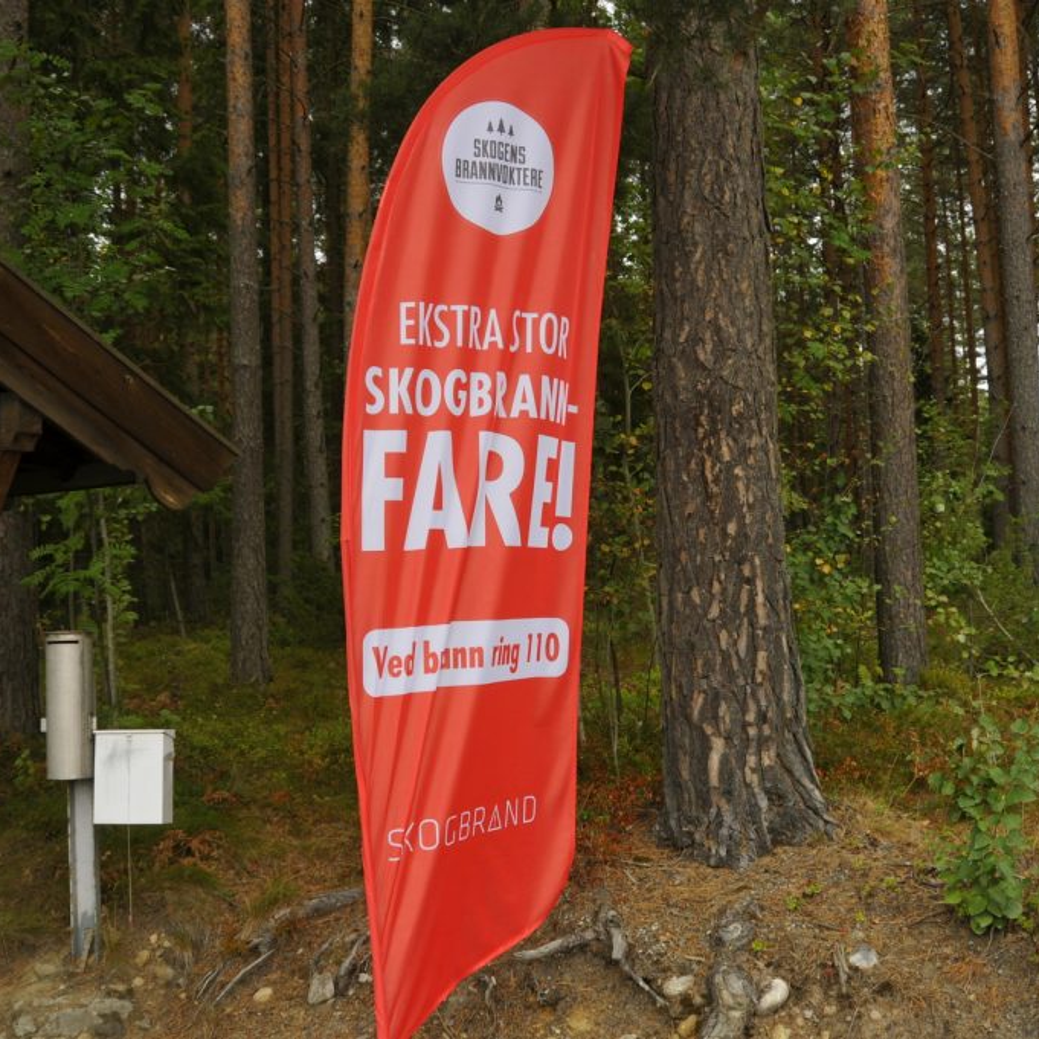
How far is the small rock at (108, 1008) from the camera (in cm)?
537.9
